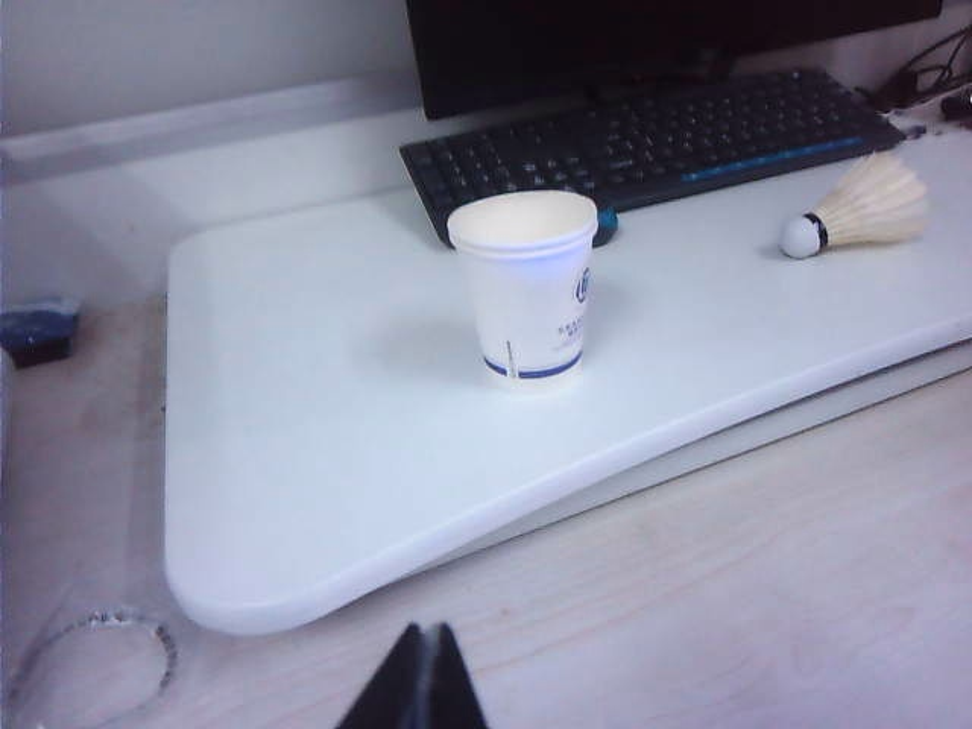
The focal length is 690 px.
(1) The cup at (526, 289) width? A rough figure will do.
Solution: The cup at (526, 289) is approximately 0.06 m in width.
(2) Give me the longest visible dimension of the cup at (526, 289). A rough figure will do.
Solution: The actual length of the cup at (526, 289) is close to 0.10 m.
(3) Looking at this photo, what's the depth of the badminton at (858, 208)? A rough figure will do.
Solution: The camera sees the badminton at (858, 208) at a depth of 0.46 m.
